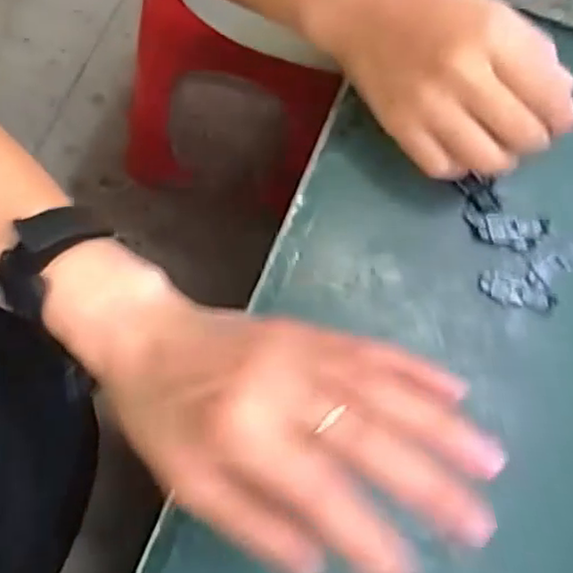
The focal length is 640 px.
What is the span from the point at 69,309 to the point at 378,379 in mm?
140

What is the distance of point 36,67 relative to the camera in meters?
1.149

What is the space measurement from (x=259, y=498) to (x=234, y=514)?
16 millimetres

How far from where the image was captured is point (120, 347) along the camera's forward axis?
0.919 feet

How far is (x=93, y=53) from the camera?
3.728 ft

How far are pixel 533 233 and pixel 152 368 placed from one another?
23.0cm

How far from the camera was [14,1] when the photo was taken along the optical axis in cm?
112.8

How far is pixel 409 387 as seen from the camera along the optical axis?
0.261 meters

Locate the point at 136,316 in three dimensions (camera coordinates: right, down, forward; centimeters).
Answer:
(-6.9, 1.3, 29.1)

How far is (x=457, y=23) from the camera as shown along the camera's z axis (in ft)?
1.018

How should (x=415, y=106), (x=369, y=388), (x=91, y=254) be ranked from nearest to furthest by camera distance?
(x=369, y=388) → (x=91, y=254) → (x=415, y=106)

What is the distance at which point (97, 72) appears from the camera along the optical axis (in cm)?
113.7

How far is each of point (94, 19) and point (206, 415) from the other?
3.569ft

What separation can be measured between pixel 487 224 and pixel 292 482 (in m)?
0.201

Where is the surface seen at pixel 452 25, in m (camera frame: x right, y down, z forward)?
(0.079, -0.126, 0.311)

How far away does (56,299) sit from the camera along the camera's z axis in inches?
11.46

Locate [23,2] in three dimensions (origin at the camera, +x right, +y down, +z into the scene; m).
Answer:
(-0.498, -0.539, 1.127)

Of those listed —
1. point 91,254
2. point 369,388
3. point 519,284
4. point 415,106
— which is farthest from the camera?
point 519,284

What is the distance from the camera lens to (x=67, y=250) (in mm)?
297

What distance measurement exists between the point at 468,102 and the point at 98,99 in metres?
0.952

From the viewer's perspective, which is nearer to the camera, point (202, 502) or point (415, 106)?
point (202, 502)

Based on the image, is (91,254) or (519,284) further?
(519,284)
